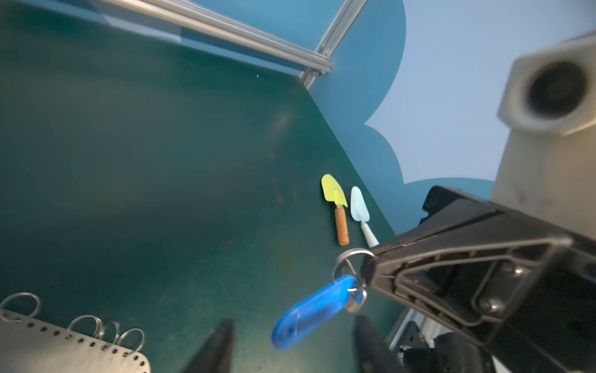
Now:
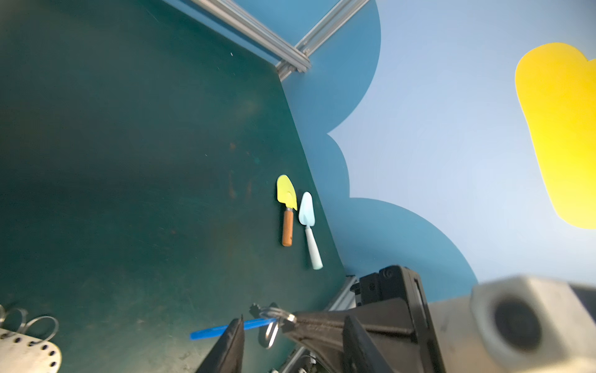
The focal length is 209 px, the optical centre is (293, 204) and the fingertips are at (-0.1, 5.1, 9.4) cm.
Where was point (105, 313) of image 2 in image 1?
[181, 325]
